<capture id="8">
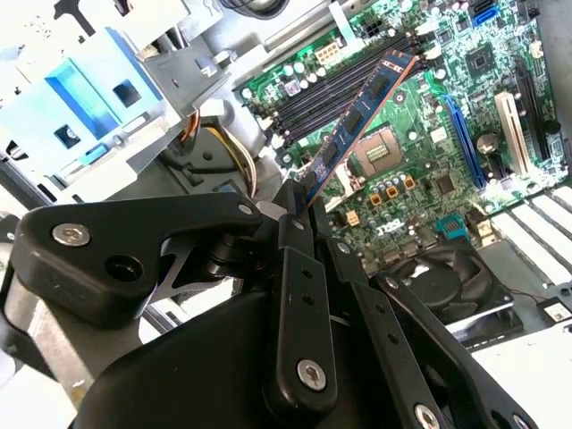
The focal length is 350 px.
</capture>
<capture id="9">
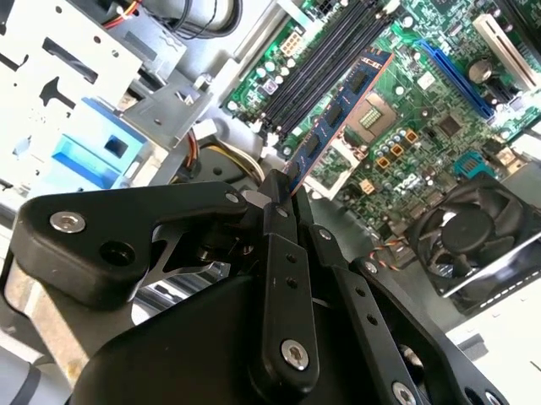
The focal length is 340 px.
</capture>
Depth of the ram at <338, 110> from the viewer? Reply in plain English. Its depth is about 132 mm.
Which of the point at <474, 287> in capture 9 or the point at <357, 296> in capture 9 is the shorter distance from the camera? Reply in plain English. The point at <357, 296> in capture 9 is closer.
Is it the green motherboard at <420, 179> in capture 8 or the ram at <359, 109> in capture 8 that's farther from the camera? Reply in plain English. The green motherboard, by depth.
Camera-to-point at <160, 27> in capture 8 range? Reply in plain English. Roughly 168 mm.
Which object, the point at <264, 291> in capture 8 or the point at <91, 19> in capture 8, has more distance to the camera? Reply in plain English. It would be the point at <91, 19> in capture 8.
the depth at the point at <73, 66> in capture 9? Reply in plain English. That's 178 mm.
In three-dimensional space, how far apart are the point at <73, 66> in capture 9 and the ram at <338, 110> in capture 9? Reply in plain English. About 146 mm apart.
